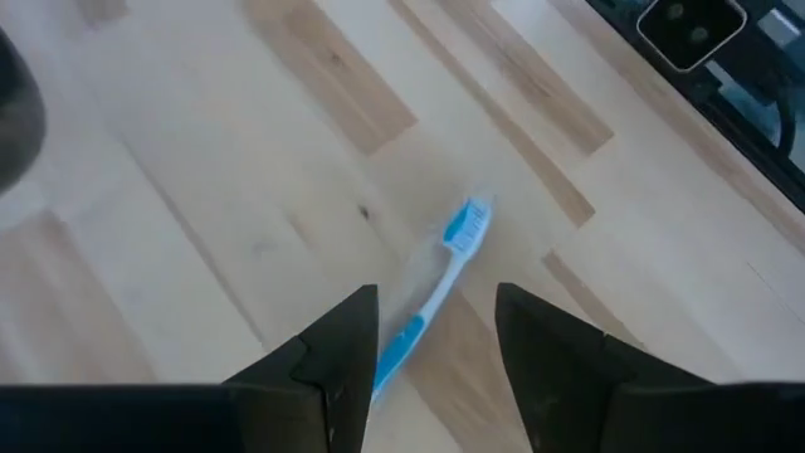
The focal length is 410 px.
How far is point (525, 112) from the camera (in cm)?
23.2
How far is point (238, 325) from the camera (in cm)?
19.0
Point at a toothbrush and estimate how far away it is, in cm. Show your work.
Pixel: (466, 232)
Endpoints: (389, 382), (482, 199)
Size in the image = √((482 − 389)² + (382 − 199)²) = 205 px
Physical size ≈ 10.2 cm
Distance = focal length × physical size / size in the image = 410 × 10.2 / 205 = 20.4 cm
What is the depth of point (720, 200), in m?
0.23
